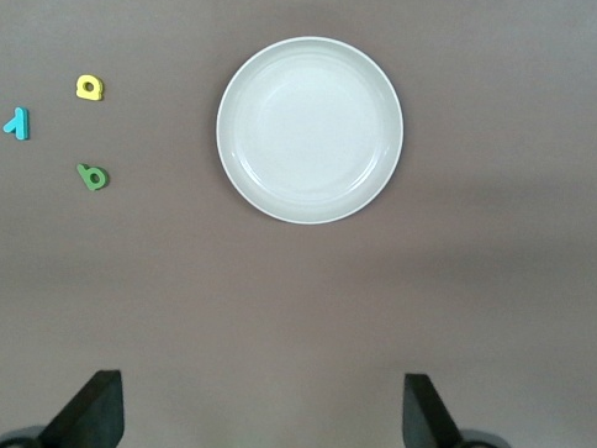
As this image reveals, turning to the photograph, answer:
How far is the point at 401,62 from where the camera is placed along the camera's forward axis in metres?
0.51

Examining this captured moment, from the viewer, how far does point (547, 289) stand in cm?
58.6

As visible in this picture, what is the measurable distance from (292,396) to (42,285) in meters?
0.34

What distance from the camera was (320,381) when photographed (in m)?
0.62

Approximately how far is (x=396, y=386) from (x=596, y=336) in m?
0.26

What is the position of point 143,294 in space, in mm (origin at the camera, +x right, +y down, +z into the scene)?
(-189, 86, 585)

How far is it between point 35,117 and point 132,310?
25.0cm

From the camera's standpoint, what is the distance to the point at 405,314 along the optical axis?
23.43 inches

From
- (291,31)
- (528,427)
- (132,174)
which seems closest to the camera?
(291,31)

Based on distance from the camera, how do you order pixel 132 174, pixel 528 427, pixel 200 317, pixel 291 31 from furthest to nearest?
pixel 528 427, pixel 200 317, pixel 132 174, pixel 291 31

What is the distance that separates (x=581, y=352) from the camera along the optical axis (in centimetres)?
61.2

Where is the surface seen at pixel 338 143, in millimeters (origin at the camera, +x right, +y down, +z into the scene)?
(44, -89, 528)

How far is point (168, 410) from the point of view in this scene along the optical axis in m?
0.64

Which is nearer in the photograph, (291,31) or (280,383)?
(291,31)

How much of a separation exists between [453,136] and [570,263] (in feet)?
0.72

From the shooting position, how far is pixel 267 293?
58.6cm

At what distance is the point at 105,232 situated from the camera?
1.841 feet

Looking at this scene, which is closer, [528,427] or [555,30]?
[555,30]

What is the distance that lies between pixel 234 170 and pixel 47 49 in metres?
0.24

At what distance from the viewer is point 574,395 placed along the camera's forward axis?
24.87 inches

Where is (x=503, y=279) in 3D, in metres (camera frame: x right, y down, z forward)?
(0.250, 0.067, 0.582)

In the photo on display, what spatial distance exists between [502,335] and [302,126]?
0.36 meters

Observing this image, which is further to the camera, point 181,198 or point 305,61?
point 181,198
